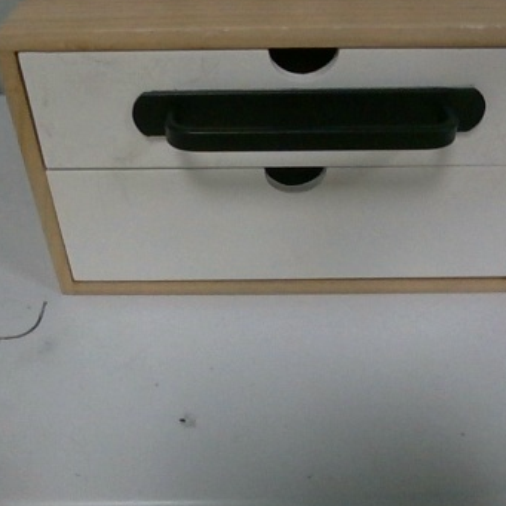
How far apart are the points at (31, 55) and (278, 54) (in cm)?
13.9
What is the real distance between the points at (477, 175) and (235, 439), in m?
0.220
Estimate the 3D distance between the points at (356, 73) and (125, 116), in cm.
13.8
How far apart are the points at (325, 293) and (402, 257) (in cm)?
7.7
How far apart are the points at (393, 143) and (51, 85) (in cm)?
20.1
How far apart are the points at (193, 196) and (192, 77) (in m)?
0.085
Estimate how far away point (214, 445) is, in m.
0.358
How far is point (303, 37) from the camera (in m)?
0.318
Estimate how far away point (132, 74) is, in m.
0.334
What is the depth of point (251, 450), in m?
0.351
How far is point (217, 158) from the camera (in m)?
0.361
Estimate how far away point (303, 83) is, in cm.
33.9
